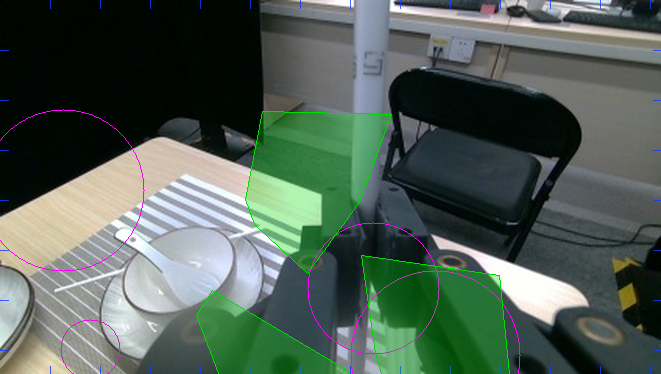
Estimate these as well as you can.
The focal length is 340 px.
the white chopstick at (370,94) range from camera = 8 cm
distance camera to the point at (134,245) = 37 cm
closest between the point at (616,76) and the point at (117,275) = The point at (117,275)
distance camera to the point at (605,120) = 123 cm
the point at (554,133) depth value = 70 cm
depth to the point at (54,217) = 53 cm
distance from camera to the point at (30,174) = 130 cm
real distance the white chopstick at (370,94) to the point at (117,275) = 44 cm
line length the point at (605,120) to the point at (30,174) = 218 cm
